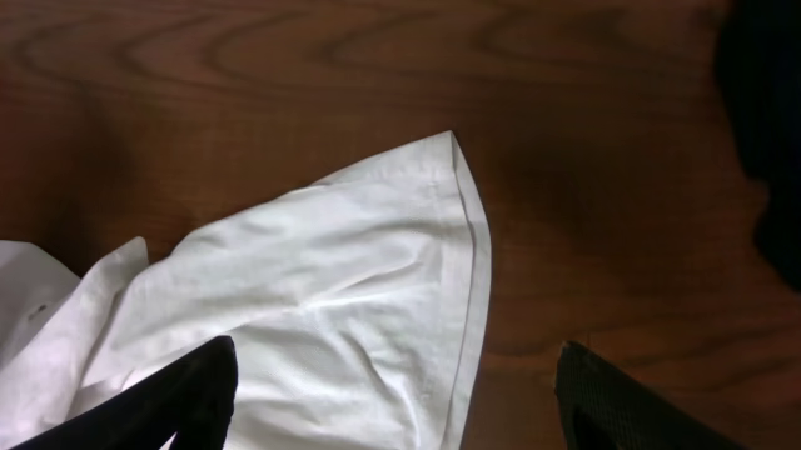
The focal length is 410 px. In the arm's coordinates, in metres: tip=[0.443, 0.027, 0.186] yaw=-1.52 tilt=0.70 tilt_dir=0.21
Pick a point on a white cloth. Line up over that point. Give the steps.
White cloth: pixel (338, 276)
Where the gripper would land: (437, 346)
Gap right in the picture: about -0.072 m
Gap up in the picture: about 0.049 m
Picture right, in the arm's axes = (cos(yaw), sin(yaw)) = (cos(-1.52), sin(-1.52)) = (0.051, -0.999)
Picture up, in the arm's axes = (-sin(yaw), cos(yaw)) = (0.999, 0.051)
Move = gap right * picture right + gap up * picture up = -0.072 * (0.051, -0.999) + 0.049 * (0.999, 0.051) = (0.045, 0.074) m
Target = tip + move = (0.443, 0.027) + (0.045, 0.074) = (0.488, 0.101) m
Length of the move = sqrt(0.045^2 + 0.074^2) = 0.087 m
Lined up already (within 0.02 m)? 0.087 >= 0.02, so no
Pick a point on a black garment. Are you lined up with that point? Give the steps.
Black garment: pixel (757, 61)
Where the gripper would land: (437, 346)
Gap right in the picture: about 0.225 m
Gap up in the picture: about 0.188 m
Picture right, in the arm's axes = (cos(yaw), sin(yaw)) = (cos(-1.52), sin(-1.52)) = (0.051, -0.999)
Picture up, in the arm's axes = (-sin(yaw), cos(yaw)) = (0.999, 0.051)
Move = gap right * picture right + gap up * picture up = 0.225 * (0.051, -0.999) + 0.188 * (0.999, 0.051) = (0.199, -0.215) m
Target = tip + move = (0.443, 0.027) + (0.199, -0.215) = (0.642, -0.188) m
Length of the move = sqrt(0.199^2 + (-0.215)^2) = 0.293 m
Lined up (within 0.02 m)? 0.293 >= 0.02, so no
